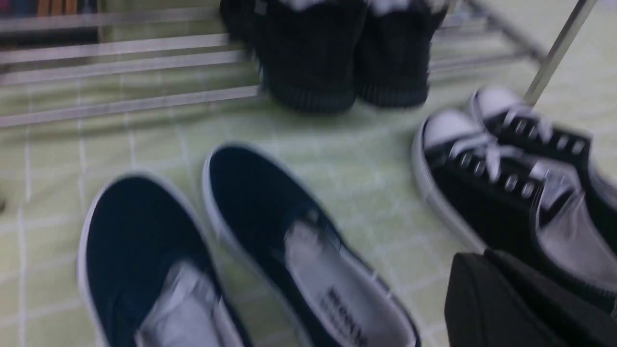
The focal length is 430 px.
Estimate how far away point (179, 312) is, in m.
0.301
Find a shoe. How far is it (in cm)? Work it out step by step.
Position in the image: (273, 224)
Edges: (269, 284), (337, 231)
Size in pixels = √((337 − 269)² + (284 − 231)²) = 86 px
Real size ≈ 6.8 cm
Distance = focal length × real size / size in pixels = 430 × 6.8 / 86 = 34.0 cm
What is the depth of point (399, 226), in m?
0.442
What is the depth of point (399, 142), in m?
0.535
